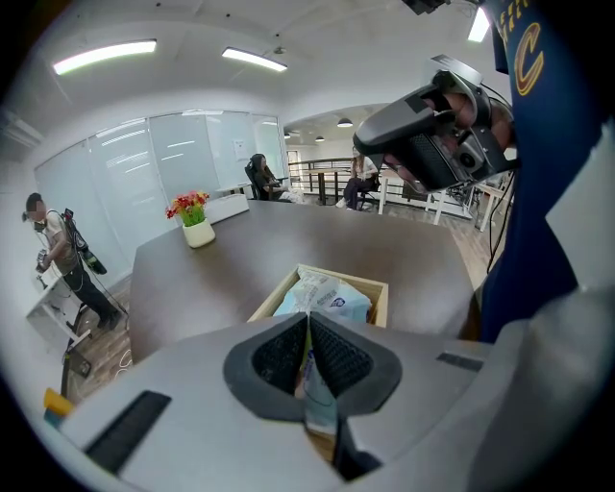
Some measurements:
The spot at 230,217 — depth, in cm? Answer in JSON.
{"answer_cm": 68.5}
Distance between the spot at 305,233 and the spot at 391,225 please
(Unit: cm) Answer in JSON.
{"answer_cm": 29.5}
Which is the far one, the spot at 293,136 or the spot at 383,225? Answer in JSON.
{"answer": "spot at 293,136"}
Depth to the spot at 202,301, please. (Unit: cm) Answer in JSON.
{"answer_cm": 23.8}
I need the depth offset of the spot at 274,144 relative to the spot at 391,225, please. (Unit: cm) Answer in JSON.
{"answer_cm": 293.7}
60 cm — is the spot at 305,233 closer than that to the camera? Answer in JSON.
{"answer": true}
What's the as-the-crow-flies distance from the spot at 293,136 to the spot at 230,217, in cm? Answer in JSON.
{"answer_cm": 483.7}
